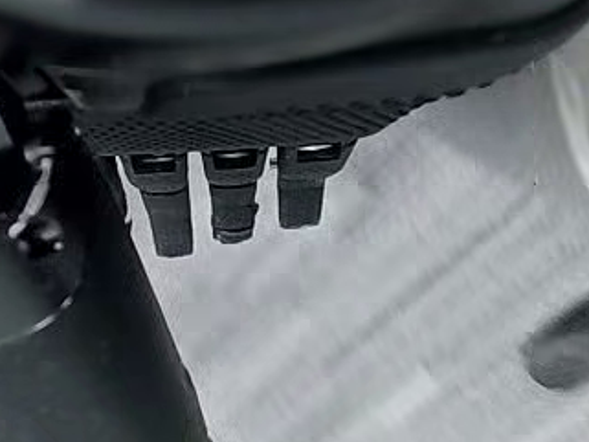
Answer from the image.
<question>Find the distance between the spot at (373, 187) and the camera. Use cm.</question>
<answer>about 60.5 cm</answer>
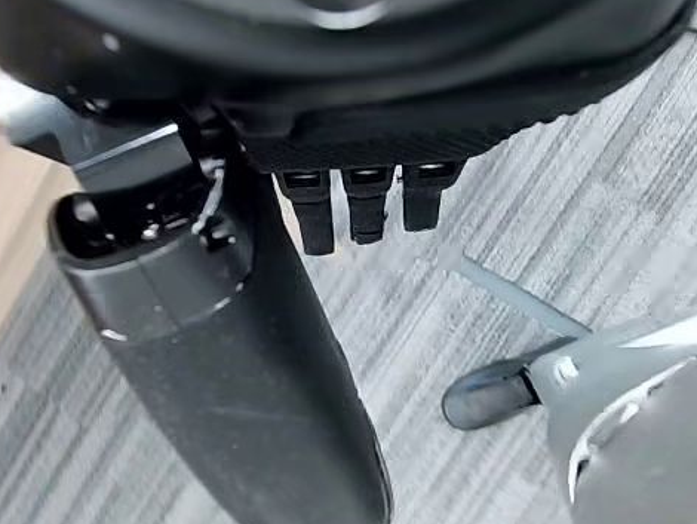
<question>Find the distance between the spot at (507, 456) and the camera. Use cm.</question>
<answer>about 57.1 cm</answer>
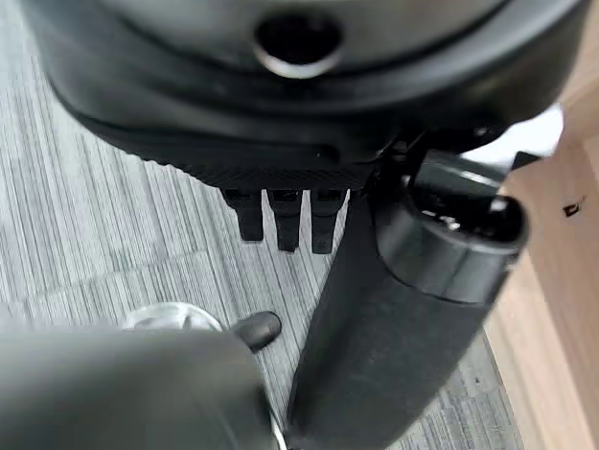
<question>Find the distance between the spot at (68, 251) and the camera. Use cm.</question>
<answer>about 55.7 cm</answer>
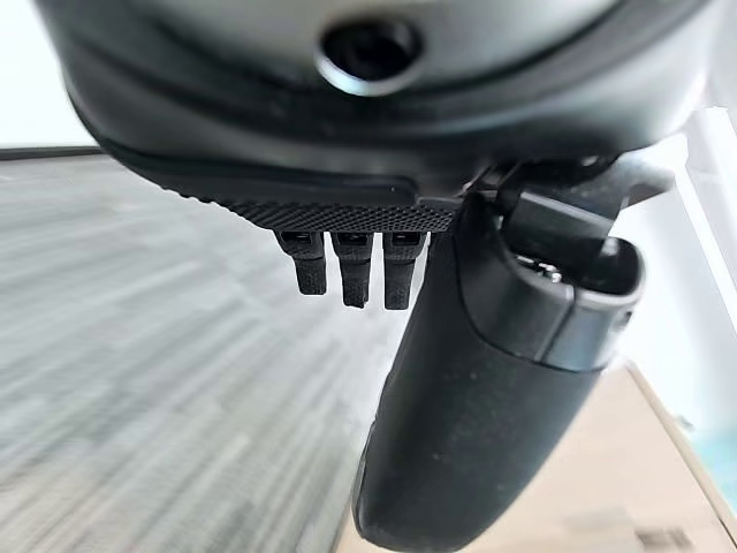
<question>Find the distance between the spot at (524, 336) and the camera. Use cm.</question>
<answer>about 5.5 cm</answer>
